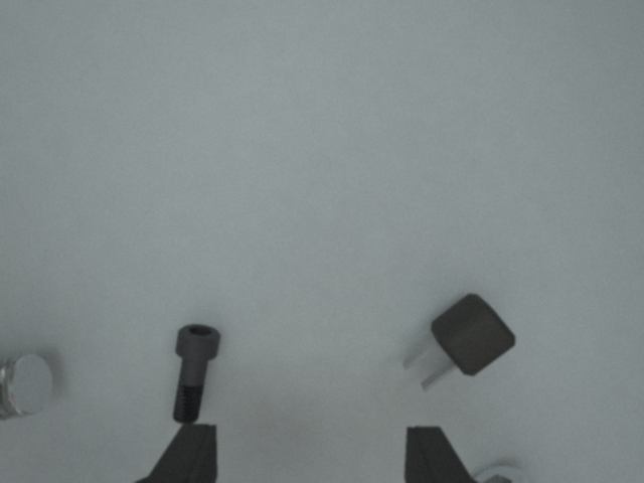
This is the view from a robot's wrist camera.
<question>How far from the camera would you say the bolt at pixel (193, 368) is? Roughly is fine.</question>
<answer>20 cm.</answer>
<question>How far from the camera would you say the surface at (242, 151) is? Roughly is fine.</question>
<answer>20 cm.</answer>
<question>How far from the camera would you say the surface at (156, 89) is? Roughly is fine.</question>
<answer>20 cm.</answer>
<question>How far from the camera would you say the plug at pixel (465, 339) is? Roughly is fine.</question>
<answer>18 cm.</answer>
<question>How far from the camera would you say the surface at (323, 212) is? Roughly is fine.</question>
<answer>20 cm.</answer>
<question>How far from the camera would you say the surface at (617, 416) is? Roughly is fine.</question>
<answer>21 cm.</answer>
